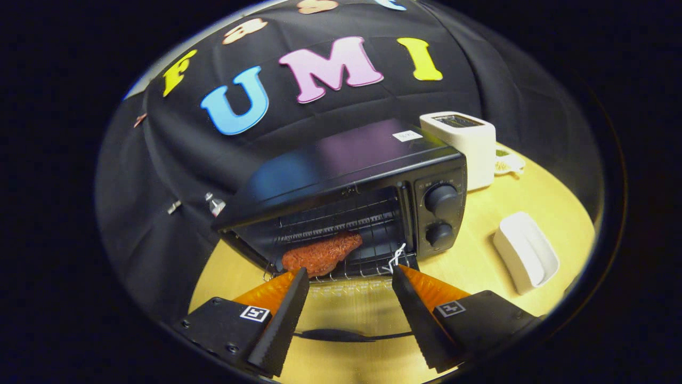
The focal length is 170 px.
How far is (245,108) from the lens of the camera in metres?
0.551

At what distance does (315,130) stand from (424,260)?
2.126ft

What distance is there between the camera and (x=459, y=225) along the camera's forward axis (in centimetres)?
17.9

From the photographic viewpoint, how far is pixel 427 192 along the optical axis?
147 mm

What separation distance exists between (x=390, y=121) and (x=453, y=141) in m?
0.126

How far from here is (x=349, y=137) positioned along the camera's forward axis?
271 millimetres

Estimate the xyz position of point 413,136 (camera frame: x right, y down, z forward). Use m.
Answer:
(0.082, -0.088, 0.190)

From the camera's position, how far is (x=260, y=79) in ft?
1.585

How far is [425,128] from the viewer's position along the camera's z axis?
372mm

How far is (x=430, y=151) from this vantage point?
0.146m

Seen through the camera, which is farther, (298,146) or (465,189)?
(298,146)

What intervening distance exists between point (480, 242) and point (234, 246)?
398mm

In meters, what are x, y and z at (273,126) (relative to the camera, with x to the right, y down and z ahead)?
(-0.304, -0.345, 0.619)

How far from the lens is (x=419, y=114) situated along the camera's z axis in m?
0.639

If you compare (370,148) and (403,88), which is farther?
(403,88)

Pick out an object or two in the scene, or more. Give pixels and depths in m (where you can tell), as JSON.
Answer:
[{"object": "wire rack", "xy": [367, 264]}, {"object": "white slot toaster", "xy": [467, 144], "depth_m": 0.247}, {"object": "black toaster oven", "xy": [346, 176], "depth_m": 0.156}, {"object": "white oblong dish", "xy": [525, 258]}, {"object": "glass door", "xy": [346, 314]}]

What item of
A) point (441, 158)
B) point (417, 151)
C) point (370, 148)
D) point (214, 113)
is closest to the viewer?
point (441, 158)

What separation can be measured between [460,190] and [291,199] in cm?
16.5
